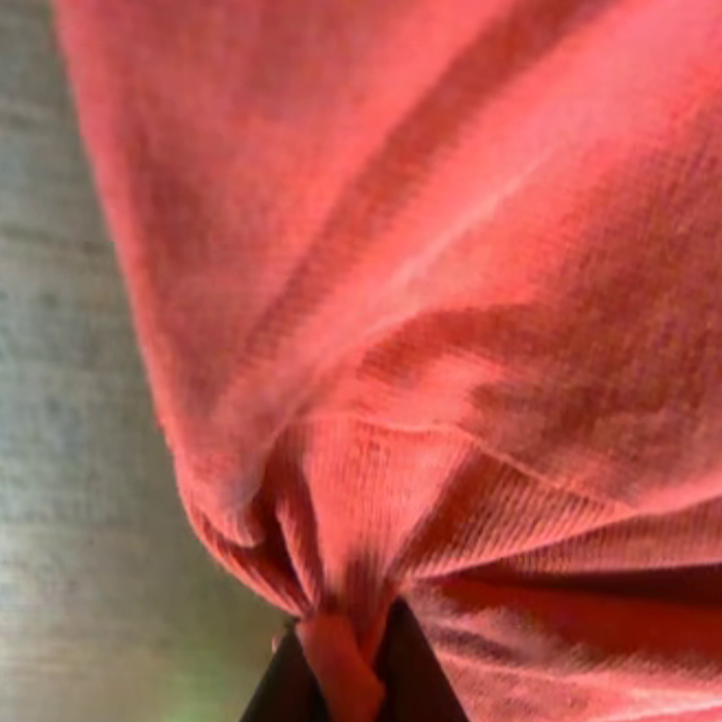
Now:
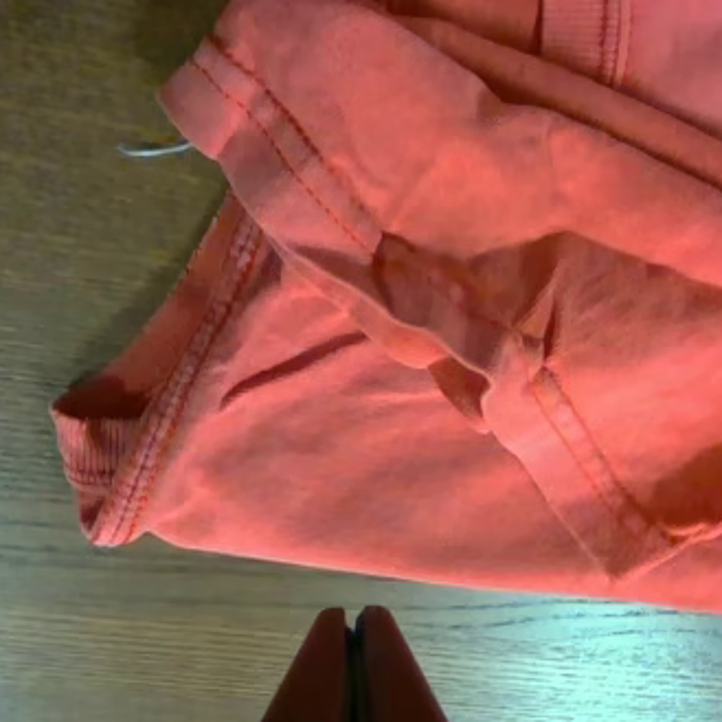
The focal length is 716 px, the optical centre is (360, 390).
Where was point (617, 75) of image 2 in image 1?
out of view
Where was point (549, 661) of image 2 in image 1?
out of view
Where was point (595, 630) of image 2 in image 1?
out of view
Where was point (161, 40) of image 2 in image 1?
out of view
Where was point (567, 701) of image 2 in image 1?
out of view
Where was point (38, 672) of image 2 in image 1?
out of view
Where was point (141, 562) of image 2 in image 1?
out of view
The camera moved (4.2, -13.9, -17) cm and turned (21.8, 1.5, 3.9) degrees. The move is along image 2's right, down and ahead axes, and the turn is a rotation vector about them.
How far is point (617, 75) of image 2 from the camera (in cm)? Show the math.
Same point in image 1: out of view, so can't triangulate
Depth by eye ≈ 16.7 cm
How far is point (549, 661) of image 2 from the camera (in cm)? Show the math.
Same point in image 1: out of view, so can't triangulate
Depth by eye ≈ 22.0 cm
